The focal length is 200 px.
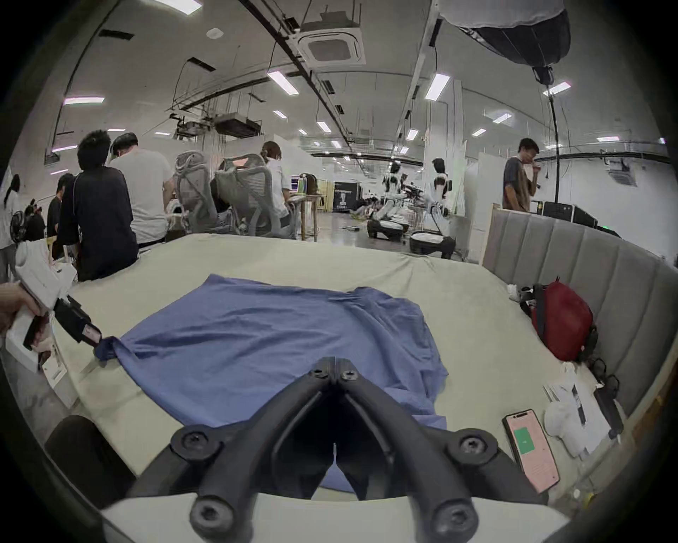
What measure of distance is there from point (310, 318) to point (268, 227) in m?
1.22

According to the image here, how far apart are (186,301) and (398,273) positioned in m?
0.73

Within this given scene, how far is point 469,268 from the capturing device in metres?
0.92

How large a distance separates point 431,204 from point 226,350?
307.8 centimetres

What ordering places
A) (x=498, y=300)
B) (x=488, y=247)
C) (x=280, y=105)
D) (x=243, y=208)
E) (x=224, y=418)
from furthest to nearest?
1. (x=280, y=105)
2. (x=243, y=208)
3. (x=488, y=247)
4. (x=498, y=300)
5. (x=224, y=418)

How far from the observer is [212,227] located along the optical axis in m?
1.56

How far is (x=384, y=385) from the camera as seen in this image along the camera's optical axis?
0.935ft

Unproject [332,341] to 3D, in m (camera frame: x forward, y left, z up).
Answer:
(0.377, 0.013, -0.135)

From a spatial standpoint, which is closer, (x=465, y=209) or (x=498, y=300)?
(x=498, y=300)

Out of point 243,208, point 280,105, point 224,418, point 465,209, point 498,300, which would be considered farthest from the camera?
point 280,105

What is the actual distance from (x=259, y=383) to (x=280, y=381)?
0.113 feet

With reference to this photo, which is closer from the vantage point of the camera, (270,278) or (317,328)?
(317,328)

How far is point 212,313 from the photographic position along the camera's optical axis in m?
0.41

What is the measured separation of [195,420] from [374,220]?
3891 mm

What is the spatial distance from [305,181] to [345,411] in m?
2.23

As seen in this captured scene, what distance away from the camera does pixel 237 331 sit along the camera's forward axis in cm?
36.0

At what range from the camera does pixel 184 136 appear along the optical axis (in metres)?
4.53

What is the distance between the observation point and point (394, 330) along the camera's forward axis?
1.360 feet

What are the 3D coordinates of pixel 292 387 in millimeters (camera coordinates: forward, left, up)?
(78, 21, -51)

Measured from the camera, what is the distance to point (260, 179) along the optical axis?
1.18 metres

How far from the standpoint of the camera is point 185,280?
0.55 metres

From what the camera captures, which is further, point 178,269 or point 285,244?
point 285,244

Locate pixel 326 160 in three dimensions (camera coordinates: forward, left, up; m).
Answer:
(6.466, 0.449, 3.980)
